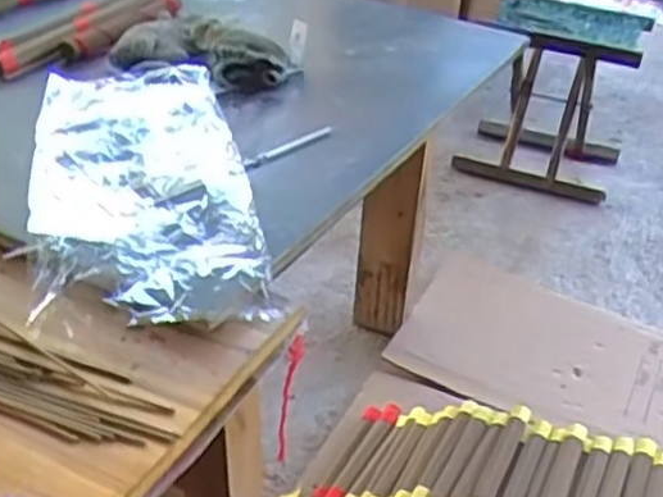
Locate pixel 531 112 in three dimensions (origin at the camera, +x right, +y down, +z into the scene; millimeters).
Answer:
(446, -304, 1851)

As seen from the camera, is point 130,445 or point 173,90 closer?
point 130,445

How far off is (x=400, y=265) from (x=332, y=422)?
0.813 ft

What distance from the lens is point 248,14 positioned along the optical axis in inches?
48.40

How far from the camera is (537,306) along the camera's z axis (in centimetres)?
130.4

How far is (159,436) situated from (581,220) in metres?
1.193

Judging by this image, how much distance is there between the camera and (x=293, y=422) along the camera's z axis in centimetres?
109.0

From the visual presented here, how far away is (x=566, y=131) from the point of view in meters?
1.731

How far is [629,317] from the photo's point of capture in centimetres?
127.9

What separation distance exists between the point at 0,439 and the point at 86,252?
0.501ft

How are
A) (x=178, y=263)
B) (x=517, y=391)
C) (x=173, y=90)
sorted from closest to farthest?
1. (x=178, y=263)
2. (x=173, y=90)
3. (x=517, y=391)

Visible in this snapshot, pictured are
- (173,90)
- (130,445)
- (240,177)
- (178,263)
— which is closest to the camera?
(130,445)

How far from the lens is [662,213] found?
156.1 cm

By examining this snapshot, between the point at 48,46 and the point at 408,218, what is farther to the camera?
the point at 408,218

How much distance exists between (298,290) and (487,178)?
54.0cm

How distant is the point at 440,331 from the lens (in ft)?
4.009

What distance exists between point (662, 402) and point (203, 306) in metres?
0.783

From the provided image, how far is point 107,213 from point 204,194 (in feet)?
0.262

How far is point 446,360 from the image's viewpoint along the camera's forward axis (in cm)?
117.0

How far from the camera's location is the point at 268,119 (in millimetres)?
845

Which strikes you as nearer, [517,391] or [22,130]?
[22,130]

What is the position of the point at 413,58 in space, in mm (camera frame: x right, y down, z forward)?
(100, -232, 1017)

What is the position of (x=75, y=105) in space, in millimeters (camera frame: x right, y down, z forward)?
(-243, -135, 793)
